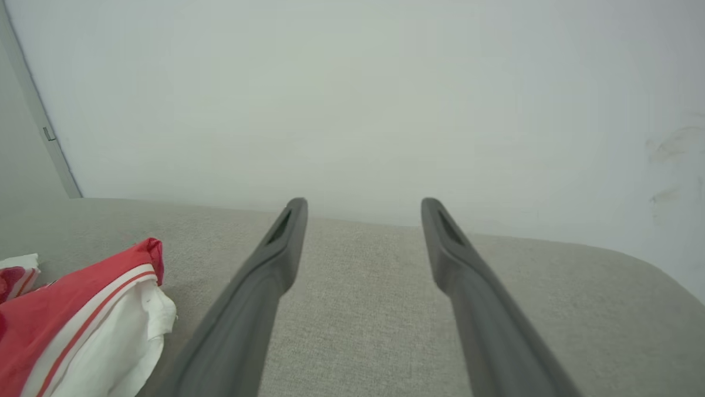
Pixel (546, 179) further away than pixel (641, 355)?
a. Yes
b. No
a

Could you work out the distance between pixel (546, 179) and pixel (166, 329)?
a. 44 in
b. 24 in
b

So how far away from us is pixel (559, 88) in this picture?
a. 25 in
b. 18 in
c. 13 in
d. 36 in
b

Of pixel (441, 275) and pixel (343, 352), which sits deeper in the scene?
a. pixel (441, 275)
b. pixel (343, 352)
b

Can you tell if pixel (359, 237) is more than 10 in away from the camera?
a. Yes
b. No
a

